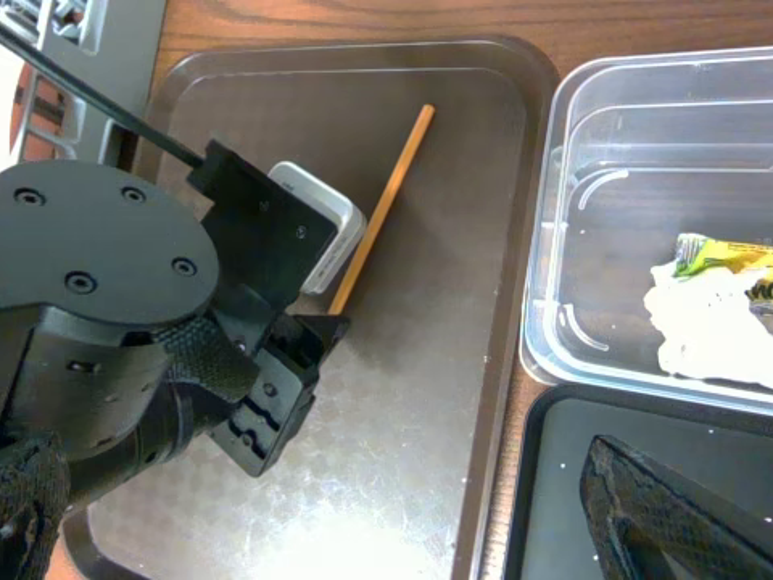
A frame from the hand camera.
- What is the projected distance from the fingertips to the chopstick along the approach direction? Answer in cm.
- 28.2 centimeters in the pointing direction.
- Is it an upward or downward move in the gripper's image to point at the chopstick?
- It has to go up to point at the chopstick.
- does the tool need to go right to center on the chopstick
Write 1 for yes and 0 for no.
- 1
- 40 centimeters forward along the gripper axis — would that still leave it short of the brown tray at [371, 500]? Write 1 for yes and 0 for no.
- 0
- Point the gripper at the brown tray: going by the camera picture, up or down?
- Direction: down.
